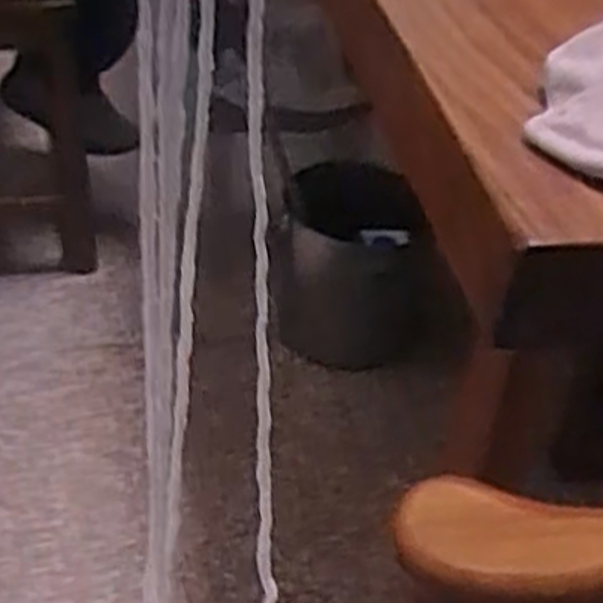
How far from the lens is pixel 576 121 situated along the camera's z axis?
58.3 centimetres

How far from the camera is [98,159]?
93.06 inches

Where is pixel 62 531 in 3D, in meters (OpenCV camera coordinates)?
(-0.323, 0.311, 1.426)

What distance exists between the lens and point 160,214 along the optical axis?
0.137m

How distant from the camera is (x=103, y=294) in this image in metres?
1.945

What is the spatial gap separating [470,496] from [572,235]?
0.134 meters

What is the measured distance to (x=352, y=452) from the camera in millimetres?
1563

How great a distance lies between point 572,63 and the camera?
0.626 m

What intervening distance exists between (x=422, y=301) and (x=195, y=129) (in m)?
1.544

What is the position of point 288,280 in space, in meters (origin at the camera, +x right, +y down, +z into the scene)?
(-0.022, -0.032, 1.781)

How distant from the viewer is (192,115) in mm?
137

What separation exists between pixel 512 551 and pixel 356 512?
990 mm

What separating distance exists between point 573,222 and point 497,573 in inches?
6.89

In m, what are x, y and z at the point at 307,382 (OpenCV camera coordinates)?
(0.010, 0.132, 1.735)

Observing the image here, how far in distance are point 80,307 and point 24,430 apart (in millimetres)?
362

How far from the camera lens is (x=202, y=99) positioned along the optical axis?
13.9 cm

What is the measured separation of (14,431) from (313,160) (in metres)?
0.723

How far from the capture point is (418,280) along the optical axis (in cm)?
166.2
